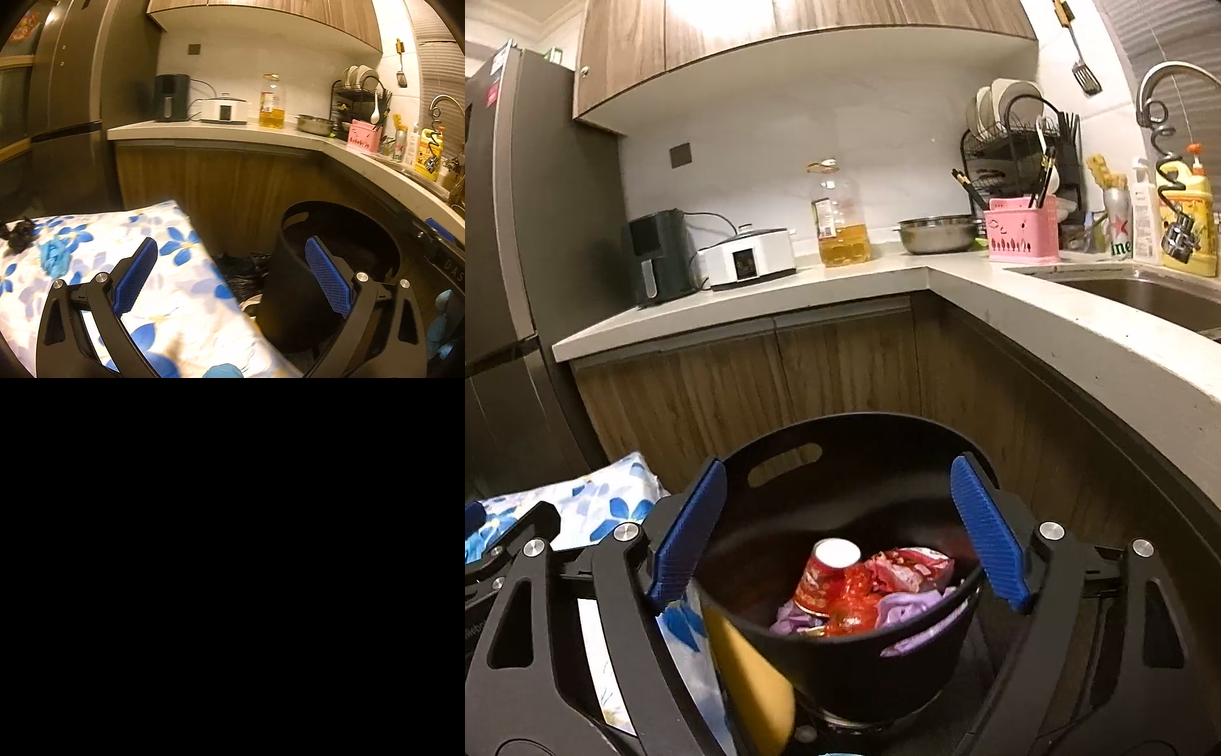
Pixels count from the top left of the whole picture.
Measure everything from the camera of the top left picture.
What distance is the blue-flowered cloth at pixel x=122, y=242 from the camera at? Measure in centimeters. 28.6 cm
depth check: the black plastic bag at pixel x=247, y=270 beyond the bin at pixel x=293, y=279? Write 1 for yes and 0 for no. 1
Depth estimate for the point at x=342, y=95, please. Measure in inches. 40.1 in
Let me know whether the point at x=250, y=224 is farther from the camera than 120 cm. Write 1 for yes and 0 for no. 0
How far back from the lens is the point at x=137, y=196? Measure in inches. 32.6 in
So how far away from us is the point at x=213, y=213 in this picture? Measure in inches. 33.8 in
